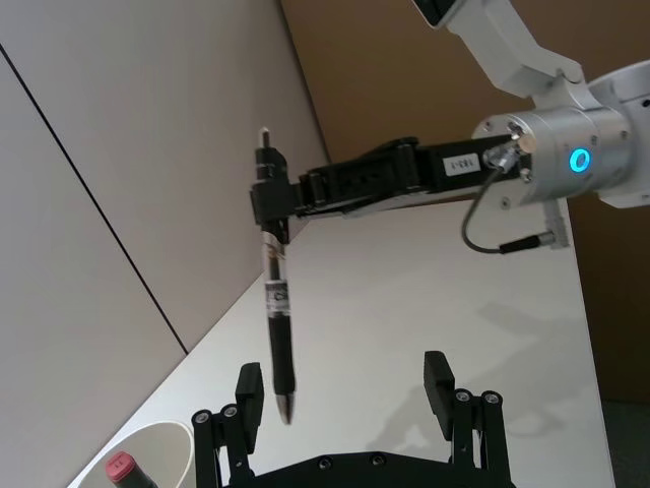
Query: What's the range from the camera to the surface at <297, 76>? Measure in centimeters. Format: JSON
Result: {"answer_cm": 87.6}
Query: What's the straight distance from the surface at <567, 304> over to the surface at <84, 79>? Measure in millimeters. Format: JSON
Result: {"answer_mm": 625}
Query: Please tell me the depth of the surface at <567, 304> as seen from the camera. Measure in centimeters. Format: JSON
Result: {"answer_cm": 45.0}
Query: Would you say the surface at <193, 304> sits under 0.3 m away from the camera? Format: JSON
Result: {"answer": false}
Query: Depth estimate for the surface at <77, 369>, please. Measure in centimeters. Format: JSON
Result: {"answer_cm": 45.2}
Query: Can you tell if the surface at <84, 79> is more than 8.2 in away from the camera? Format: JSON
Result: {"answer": true}
